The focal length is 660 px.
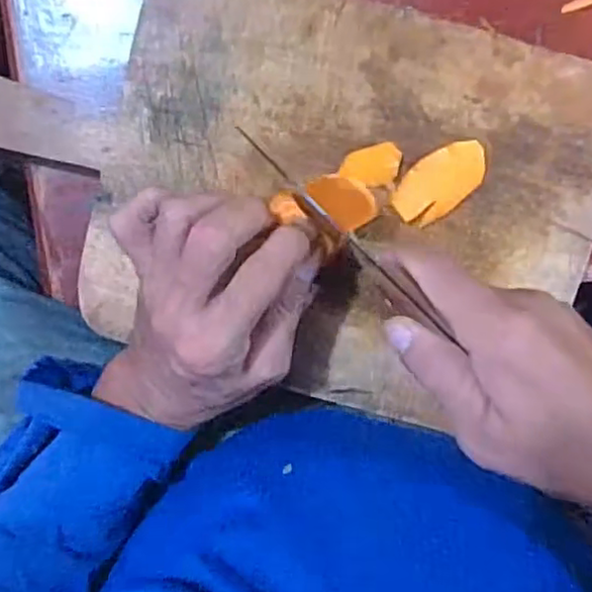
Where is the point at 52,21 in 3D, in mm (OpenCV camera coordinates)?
(-147, -166, 398)

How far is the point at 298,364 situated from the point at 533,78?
217mm

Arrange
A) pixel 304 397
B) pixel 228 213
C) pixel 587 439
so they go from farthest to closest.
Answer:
1. pixel 304 397
2. pixel 228 213
3. pixel 587 439

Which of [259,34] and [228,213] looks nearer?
[228,213]

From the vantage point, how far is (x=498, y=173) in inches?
15.50

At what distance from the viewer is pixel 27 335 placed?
40.0cm

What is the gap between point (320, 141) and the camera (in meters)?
0.39

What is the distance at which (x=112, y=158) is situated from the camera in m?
0.39

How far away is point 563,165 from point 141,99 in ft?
0.82

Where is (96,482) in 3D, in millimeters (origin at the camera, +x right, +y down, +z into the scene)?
(-114, 107, 374)

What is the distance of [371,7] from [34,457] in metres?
0.33

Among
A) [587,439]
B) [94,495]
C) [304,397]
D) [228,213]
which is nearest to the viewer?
[587,439]

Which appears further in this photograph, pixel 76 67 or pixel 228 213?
pixel 76 67

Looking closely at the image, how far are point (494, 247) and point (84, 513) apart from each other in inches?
11.22

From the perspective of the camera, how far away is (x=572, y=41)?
40.9cm

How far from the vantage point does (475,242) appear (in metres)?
0.40

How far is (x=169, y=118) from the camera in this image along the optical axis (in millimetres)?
386

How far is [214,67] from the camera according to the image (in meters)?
0.38

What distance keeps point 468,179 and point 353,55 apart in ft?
0.32

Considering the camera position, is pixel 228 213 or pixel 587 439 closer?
pixel 587 439

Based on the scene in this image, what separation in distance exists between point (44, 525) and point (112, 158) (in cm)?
21.5

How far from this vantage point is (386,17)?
14.89 inches

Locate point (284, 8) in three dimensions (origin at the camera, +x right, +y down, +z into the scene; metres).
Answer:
(-0.007, -0.164, 0.379)
